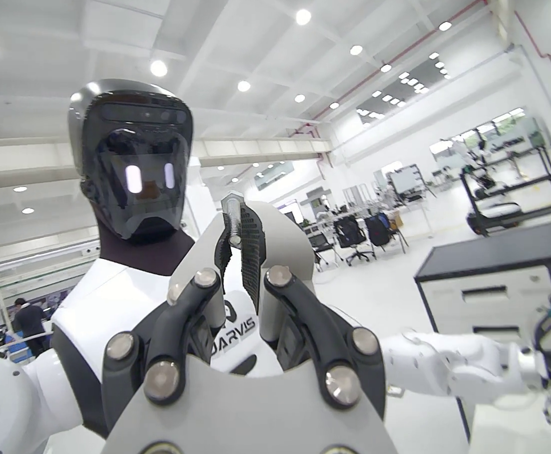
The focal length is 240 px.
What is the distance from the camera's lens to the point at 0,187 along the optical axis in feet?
10.857

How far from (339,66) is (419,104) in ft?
7.966

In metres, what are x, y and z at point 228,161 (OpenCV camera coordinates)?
(-1.320, -1.730, 6.222)

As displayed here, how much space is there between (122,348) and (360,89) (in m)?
7.890

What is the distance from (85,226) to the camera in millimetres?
5361

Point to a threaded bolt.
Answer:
(233,221)

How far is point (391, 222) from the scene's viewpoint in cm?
457.6

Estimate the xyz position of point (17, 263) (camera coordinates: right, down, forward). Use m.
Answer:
(-5.566, 0.810, 4.501)

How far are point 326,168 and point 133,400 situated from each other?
810.9 centimetres

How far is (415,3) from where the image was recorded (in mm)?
4062

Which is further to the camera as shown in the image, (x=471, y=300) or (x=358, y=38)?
(x=358, y=38)

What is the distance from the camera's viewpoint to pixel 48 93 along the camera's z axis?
3.244 metres

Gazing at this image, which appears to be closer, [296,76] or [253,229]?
[253,229]

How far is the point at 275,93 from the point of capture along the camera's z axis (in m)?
5.456

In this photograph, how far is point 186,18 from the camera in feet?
10.337

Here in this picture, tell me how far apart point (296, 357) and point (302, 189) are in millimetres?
7367

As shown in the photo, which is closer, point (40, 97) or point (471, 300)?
point (471, 300)

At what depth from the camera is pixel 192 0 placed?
2.951 metres
